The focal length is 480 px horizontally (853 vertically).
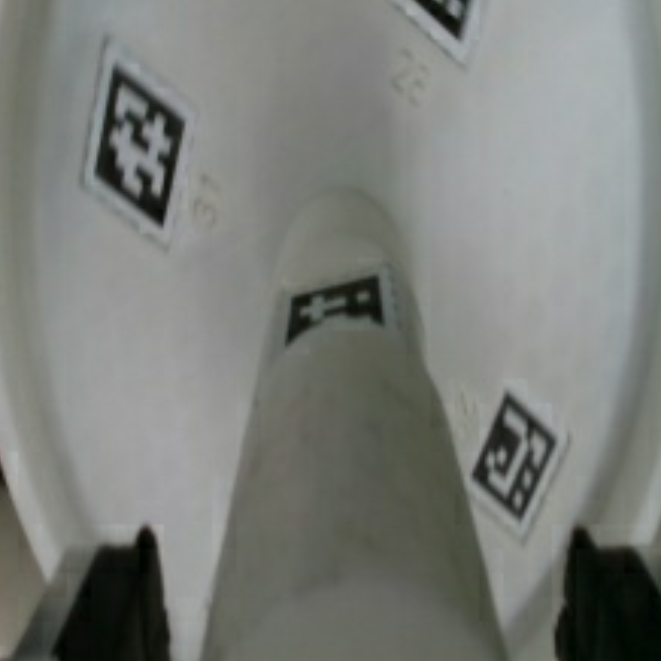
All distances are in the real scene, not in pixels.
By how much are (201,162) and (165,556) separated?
77 mm

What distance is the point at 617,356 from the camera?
5.74 inches

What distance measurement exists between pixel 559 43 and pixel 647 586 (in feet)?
0.283

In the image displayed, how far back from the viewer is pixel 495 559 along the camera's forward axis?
0.535 feet

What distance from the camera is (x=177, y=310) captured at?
145 mm

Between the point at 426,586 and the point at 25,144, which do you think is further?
the point at 25,144

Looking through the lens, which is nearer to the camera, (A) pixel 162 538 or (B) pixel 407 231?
(B) pixel 407 231

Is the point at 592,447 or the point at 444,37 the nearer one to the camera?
the point at 444,37

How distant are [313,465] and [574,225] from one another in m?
0.107

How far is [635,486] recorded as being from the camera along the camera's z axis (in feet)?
0.476

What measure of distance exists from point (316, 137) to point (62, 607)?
0.293 feet

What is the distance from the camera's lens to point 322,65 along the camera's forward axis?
129 millimetres

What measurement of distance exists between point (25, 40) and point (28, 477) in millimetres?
69

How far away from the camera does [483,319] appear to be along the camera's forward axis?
14.5 centimetres

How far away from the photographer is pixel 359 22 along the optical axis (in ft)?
0.417

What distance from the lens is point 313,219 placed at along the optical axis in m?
0.133

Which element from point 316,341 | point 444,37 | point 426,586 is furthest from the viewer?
point 444,37

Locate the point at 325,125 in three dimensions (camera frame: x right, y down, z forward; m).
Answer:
(-0.001, -0.032, 0.133)

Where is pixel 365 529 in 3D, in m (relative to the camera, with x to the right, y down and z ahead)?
(0.004, 0.013, 0.056)

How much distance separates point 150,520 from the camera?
160 mm

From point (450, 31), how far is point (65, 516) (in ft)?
0.463

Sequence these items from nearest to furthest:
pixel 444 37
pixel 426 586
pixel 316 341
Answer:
pixel 426 586 → pixel 316 341 → pixel 444 37

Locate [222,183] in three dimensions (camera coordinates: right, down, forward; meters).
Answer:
(-0.031, -0.023, 0.136)
